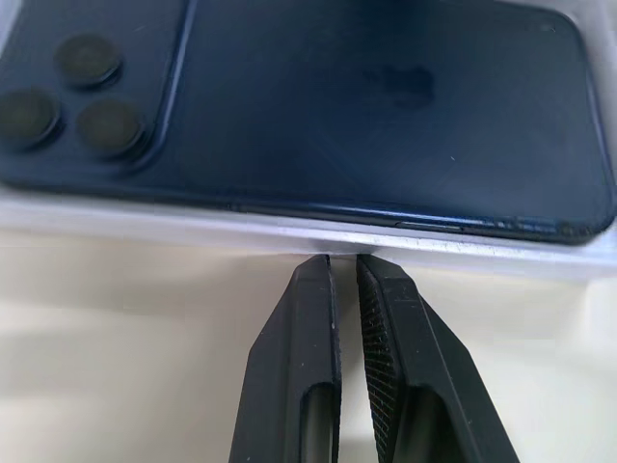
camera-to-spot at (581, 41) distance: 11.0 cm
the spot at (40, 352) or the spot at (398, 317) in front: the spot at (398, 317)
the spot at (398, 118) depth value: 9.5 cm
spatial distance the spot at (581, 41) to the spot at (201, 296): 12.9 cm
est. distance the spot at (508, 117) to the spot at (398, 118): 3.0 cm
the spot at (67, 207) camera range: 8.6 cm
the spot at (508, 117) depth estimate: 9.8 cm
